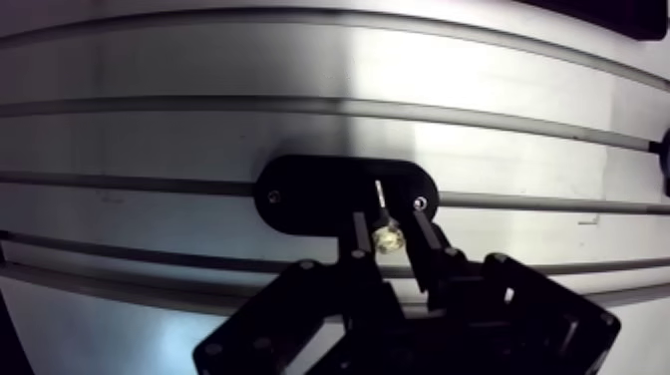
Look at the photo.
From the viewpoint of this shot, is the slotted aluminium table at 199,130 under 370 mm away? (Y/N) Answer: Y
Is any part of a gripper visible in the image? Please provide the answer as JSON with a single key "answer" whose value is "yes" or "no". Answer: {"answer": "yes"}
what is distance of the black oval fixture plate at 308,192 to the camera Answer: 209 mm
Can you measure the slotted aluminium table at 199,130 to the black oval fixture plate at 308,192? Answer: 72 mm
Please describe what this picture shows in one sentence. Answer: A black robotic gripper holds a small, pale, translucent item above a silver surface with long parallel grooves, near a black plate with rounded ends.
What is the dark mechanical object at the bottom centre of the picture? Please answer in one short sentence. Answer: It is a black robotic gripper with two fingers.
